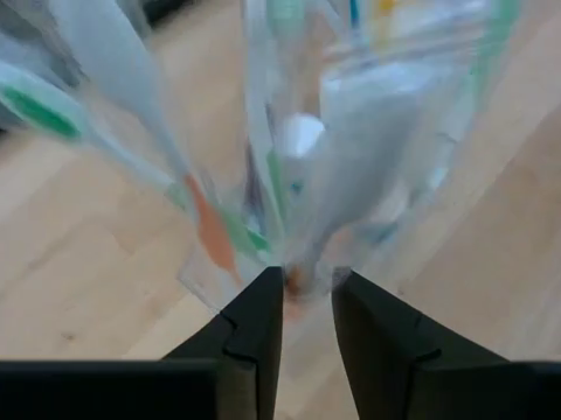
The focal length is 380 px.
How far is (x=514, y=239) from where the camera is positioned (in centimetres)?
22.9

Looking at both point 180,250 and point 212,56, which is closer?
point 180,250

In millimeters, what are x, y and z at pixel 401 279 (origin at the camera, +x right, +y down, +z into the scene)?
(71, 41, 224)

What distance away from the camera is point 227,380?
39 mm

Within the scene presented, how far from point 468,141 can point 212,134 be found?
181 millimetres

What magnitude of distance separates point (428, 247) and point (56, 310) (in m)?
0.233

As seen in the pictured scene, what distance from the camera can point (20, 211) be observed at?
0.265m

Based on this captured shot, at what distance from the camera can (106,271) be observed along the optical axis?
0.787 feet

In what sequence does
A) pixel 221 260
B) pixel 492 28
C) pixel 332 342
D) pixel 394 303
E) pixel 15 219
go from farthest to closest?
pixel 492 28, pixel 15 219, pixel 221 260, pixel 332 342, pixel 394 303

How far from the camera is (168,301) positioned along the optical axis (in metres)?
0.228

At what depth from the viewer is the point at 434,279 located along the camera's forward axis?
223mm

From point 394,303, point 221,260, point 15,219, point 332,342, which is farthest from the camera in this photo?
point 15,219

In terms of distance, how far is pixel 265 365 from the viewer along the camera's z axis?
0.224 ft

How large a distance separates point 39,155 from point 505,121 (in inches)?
13.58

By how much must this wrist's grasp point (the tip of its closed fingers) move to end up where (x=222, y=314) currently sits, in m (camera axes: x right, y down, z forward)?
(-0.018, 0.001, -0.035)

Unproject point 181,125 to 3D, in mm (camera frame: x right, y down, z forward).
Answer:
(-76, -65, 288)

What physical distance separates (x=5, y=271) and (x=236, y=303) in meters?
0.242

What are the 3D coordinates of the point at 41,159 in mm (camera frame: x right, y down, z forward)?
(-184, -39, 284)

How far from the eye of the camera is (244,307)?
0.254 feet

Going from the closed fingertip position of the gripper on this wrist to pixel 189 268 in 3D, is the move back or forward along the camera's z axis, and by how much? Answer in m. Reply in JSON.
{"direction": "forward", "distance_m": 0.127}

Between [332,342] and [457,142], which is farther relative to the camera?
[457,142]

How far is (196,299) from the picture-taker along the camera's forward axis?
0.228m

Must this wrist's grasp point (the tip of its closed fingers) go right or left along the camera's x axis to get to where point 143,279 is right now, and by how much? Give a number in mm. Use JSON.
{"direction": "left", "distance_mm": 94}

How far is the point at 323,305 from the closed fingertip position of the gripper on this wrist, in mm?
117

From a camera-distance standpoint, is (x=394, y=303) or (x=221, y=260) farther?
(x=221, y=260)

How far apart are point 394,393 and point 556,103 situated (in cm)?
29.2

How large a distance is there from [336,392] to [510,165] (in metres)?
0.184
